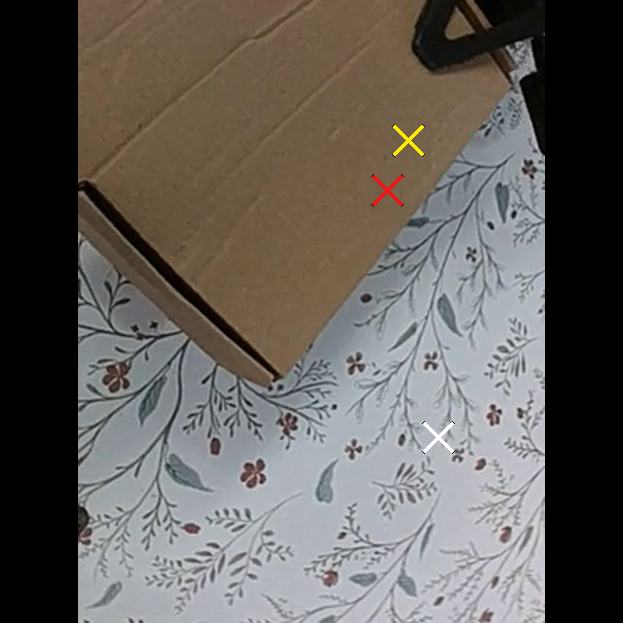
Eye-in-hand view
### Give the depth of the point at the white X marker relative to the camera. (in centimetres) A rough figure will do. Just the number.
39

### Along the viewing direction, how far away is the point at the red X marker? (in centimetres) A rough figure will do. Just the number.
22

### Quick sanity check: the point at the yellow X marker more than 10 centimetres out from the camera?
Yes.

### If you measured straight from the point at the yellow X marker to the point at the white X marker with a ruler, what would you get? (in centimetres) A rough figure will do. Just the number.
24

